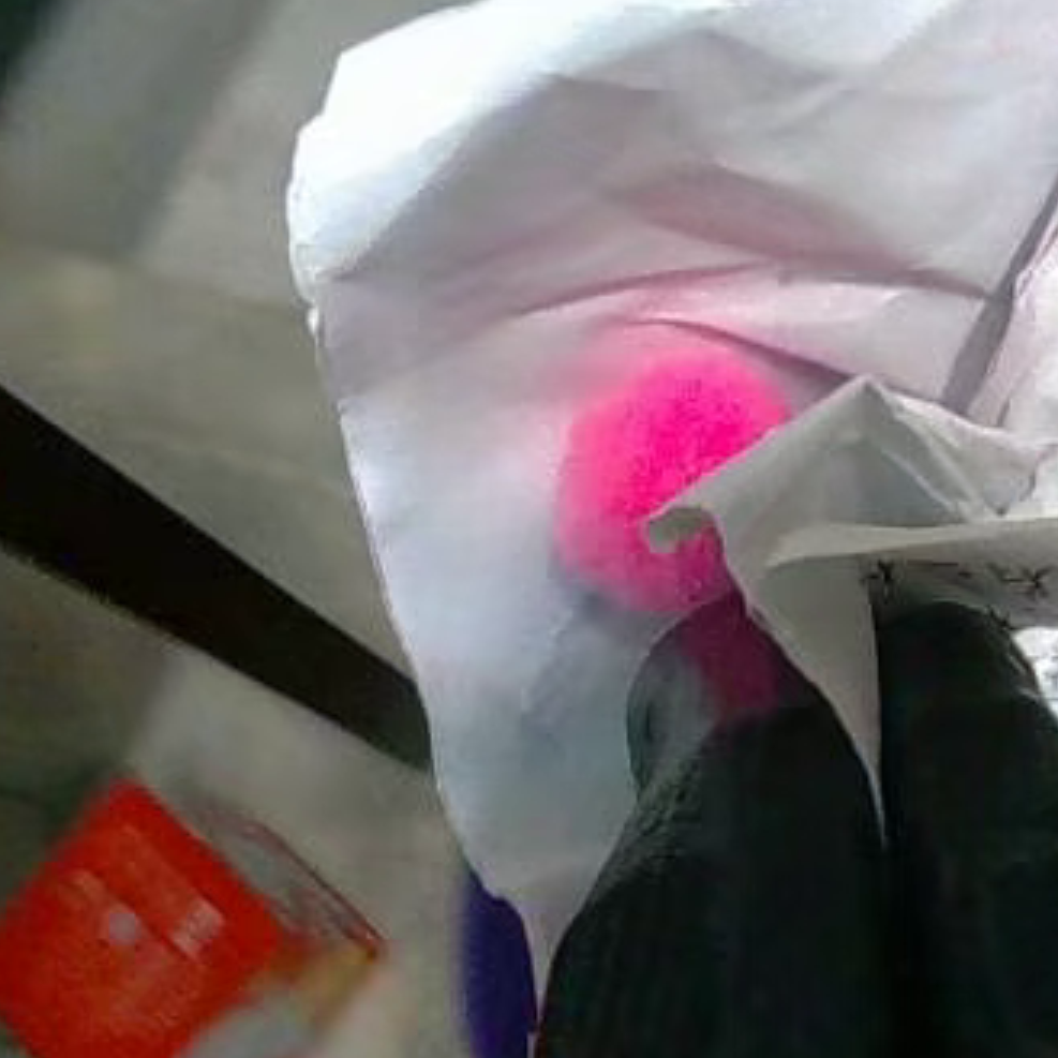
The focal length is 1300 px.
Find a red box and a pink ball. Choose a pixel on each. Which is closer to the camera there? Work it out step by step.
Red box: pixel (172, 959), depth ≈ 56.3 cm
Pink ball: pixel (696, 403), depth ≈ 10.3 cm
Comparison: 10.3 < 56.3
Closer to the camera: pink ball
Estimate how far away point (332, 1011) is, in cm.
65.3
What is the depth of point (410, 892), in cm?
67.5
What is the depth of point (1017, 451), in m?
0.092
